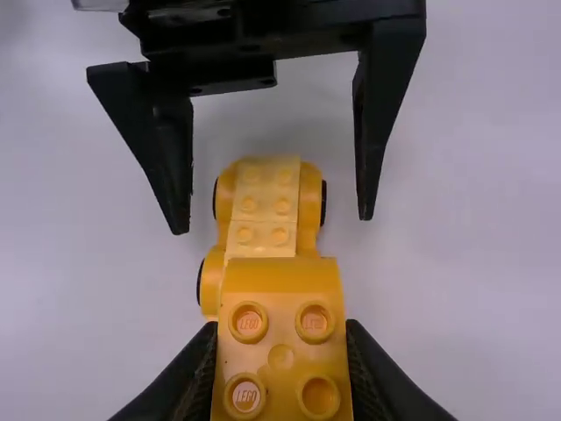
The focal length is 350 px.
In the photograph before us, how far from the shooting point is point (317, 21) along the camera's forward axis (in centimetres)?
12.2

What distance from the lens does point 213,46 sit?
140 millimetres

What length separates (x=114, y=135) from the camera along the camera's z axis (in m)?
0.237

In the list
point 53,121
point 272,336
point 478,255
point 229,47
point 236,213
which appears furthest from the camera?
point 53,121

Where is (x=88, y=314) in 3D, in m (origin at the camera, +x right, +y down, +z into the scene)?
(-0.104, 0.054, 0.184)

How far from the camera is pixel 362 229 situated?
20.0 cm

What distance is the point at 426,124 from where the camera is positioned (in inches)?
9.08

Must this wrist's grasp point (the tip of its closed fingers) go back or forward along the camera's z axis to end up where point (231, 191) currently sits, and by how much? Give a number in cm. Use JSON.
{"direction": "forward", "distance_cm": 7.4}

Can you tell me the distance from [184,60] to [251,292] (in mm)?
115

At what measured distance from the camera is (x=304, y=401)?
0.254ft

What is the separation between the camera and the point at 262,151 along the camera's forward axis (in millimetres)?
226

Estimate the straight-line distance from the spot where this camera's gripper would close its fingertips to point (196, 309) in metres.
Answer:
0.101

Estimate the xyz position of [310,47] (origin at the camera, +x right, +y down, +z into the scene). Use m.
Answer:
(0.012, -0.070, 0.143)

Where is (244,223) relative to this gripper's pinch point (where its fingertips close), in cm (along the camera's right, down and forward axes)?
(-1.8, -3.1, 6.5)

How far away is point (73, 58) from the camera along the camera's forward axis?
0.273m

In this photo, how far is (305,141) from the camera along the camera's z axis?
228mm

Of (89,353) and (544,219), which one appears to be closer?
(89,353)

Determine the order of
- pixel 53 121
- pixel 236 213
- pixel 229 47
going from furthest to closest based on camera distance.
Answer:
pixel 53 121, pixel 236 213, pixel 229 47

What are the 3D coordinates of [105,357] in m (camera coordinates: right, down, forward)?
(-0.090, 0.073, 0.175)

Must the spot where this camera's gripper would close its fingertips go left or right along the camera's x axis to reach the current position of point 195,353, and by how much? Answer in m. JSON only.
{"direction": "left", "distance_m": 0.019}

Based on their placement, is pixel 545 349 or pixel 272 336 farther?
pixel 545 349

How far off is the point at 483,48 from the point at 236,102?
193 mm

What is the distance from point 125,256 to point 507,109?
0.266 meters

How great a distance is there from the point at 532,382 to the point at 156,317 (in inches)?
7.44

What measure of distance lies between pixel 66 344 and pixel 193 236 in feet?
0.280

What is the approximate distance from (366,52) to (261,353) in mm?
113

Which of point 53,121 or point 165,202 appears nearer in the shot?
point 165,202
